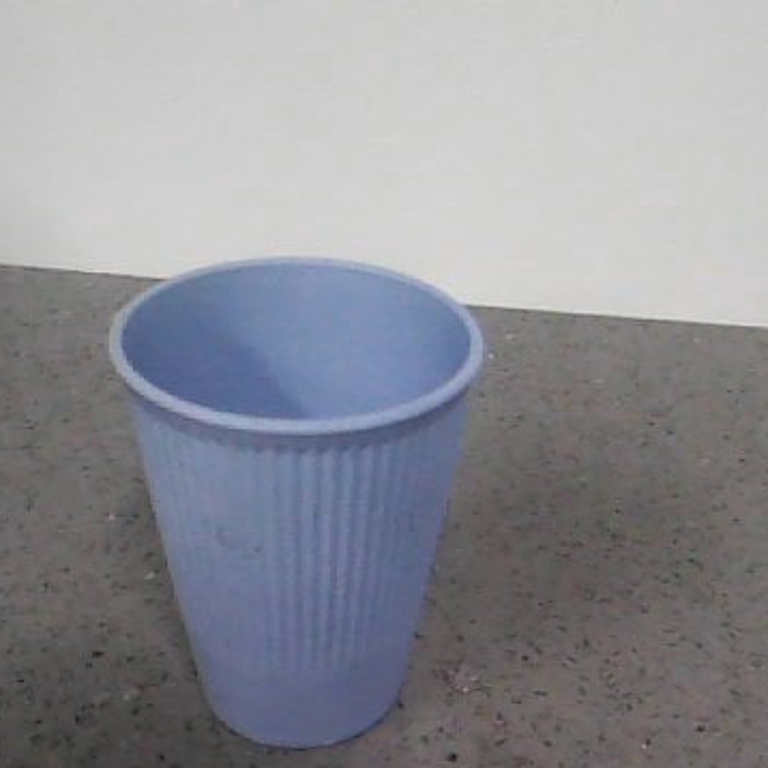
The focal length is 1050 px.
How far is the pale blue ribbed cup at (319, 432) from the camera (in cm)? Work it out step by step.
True span ≈ 11.9 cm
Edges: (273, 258), (392, 702)
Span in the image = √((392 - 273)² + (702 - 258)²) = 460 px
Distance = focal length × true span / span in the image = 1050 × 11.9 / 460 = 27.2 cm
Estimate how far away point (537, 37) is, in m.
0.439
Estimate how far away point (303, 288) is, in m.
0.271
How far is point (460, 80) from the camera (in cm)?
45.1
